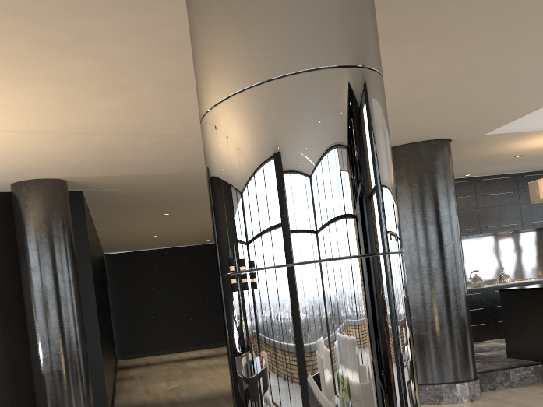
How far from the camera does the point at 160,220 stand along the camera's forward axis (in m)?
11.5

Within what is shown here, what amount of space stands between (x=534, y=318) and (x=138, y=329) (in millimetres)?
11605

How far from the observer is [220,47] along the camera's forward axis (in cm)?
243

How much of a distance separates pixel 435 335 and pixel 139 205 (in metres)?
4.41

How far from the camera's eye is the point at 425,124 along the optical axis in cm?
650

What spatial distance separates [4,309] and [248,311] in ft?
17.8

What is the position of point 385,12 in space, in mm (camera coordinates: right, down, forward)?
(572, -956, 3645)

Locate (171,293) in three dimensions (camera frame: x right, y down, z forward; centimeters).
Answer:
(-260, 233, 1758)

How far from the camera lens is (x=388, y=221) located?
7.28 ft

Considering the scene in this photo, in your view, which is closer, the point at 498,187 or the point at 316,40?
the point at 316,40

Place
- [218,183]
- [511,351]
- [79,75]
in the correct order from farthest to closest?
[511,351]
[79,75]
[218,183]

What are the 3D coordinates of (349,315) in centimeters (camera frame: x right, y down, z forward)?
(24, 35, 212)

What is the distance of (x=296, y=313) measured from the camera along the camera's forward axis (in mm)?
2174

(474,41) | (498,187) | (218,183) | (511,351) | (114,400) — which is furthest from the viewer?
(498,187)

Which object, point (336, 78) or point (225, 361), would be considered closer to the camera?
point (336, 78)

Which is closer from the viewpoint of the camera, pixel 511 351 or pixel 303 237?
pixel 303 237

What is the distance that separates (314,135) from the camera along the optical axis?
2189mm

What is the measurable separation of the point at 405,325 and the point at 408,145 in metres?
5.31

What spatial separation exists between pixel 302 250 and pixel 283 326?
26cm

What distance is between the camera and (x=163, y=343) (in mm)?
17355

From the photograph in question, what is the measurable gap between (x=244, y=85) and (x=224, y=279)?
685 mm

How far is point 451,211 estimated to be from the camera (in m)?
7.23

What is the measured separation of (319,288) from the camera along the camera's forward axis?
214 cm
